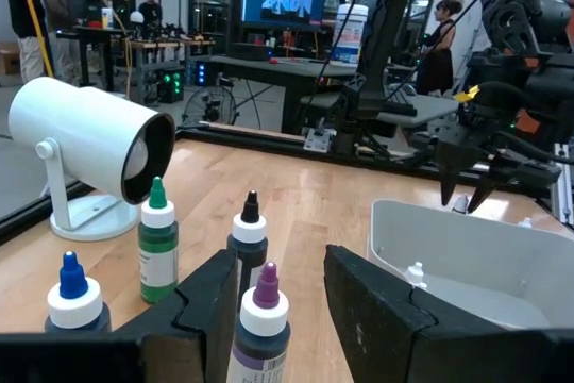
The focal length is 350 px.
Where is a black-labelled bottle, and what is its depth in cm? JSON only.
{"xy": [79, 309], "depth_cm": 18.3}
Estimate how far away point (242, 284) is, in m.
0.286
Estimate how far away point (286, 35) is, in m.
1.665
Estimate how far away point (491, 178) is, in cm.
44.9
